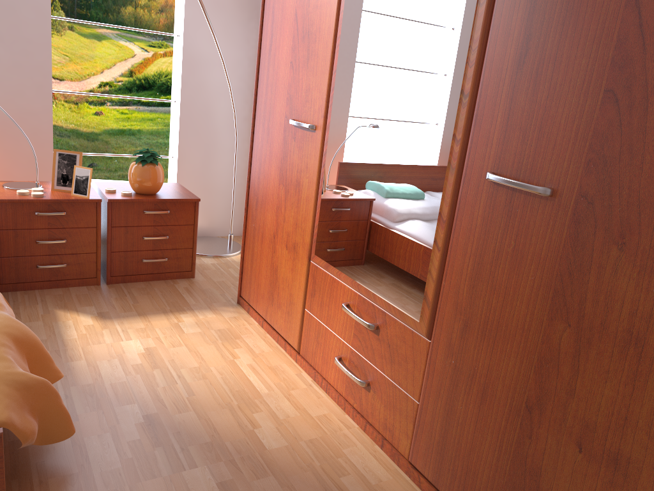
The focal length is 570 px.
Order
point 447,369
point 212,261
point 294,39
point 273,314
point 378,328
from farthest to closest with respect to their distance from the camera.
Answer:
point 212,261 → point 273,314 → point 294,39 → point 378,328 → point 447,369

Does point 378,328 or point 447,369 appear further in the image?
point 378,328

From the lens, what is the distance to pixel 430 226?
151 cm

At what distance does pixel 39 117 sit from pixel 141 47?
2140mm

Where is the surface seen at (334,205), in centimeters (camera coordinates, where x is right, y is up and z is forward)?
(3, 14, 192)

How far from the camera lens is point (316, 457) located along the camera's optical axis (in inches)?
66.3

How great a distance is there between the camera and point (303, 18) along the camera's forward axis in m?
2.06

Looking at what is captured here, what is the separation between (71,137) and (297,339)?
368 cm

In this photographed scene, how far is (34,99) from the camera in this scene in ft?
9.71

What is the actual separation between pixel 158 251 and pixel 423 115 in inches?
68.9

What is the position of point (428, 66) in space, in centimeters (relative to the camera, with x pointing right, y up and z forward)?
(27, 47, 149)

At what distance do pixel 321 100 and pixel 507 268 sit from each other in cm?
97

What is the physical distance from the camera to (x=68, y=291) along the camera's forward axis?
2.61 meters

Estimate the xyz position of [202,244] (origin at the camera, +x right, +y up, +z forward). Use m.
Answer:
(-0.77, 0.01, 3.47)

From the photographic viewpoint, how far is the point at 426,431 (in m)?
1.57

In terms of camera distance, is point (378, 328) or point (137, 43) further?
point (137, 43)

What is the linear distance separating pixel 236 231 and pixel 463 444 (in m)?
2.60

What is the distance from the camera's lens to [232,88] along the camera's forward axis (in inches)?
137

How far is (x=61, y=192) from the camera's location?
2615 mm

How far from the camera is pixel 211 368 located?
6.89ft

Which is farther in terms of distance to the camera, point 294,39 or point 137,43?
point 137,43

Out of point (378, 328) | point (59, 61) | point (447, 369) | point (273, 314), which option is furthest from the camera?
point (59, 61)

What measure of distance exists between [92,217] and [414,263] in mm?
1694
